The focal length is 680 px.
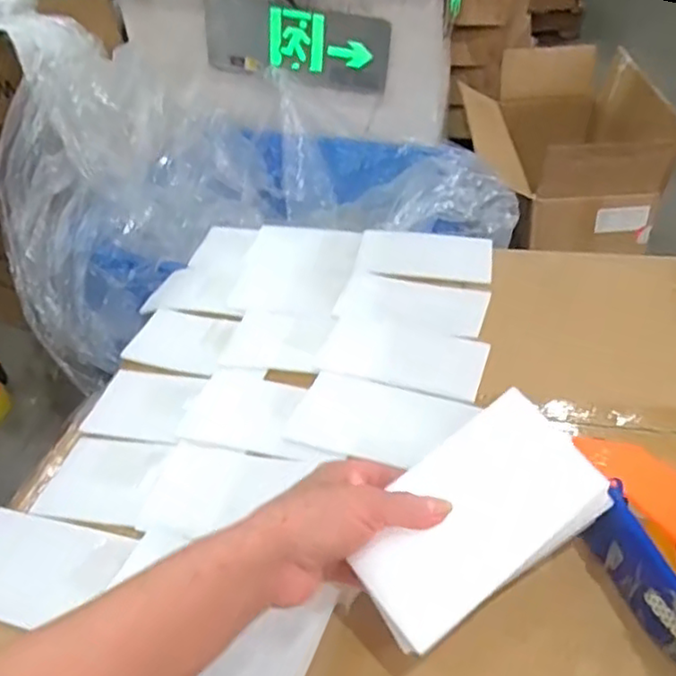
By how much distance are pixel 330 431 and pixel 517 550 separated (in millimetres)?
218

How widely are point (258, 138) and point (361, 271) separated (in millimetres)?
798

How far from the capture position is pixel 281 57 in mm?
1391

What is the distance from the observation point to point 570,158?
126.8 cm

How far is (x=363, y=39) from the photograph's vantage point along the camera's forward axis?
1340 millimetres

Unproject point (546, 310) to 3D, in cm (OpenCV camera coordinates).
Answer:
(19.8, -2.6, 63.8)

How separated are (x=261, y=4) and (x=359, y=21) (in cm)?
20.2

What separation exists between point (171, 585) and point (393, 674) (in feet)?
0.53

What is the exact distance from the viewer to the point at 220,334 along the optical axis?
2.182 ft

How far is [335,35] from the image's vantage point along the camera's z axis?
1.35m

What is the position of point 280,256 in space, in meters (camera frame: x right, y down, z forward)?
(-0.063, -0.090, 0.761)

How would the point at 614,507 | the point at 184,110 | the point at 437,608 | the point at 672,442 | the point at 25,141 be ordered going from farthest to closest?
the point at 184,110 > the point at 25,141 > the point at 672,442 > the point at 614,507 > the point at 437,608

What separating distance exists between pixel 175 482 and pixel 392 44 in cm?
109.5

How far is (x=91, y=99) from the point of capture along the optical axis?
114.0 cm

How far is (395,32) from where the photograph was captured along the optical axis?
133.1 centimetres

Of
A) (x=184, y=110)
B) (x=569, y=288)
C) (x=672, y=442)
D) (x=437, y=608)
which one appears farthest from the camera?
(x=184, y=110)

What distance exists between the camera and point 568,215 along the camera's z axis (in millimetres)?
1334

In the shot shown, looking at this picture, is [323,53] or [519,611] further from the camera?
[323,53]

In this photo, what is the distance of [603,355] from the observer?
592 mm

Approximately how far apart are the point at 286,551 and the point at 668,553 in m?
0.22

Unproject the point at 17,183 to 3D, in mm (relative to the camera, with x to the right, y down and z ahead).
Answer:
(-542, -262, 1188)

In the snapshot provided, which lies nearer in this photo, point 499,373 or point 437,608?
point 437,608

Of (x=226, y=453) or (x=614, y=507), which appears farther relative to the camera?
(x=226, y=453)
